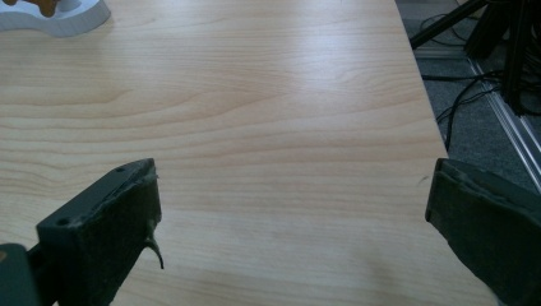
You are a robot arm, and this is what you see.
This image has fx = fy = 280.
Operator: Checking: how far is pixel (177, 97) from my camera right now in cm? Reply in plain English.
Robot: 18.6 cm or so.
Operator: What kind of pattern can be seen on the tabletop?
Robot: It has a wavy wood grain running across it.
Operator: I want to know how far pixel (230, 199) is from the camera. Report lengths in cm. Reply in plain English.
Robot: 13.9 cm, roughly.
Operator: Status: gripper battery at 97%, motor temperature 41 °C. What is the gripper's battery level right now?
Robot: 97%
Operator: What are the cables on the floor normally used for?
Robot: They normally carry power or data between devices.
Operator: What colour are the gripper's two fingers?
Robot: Black or very dark
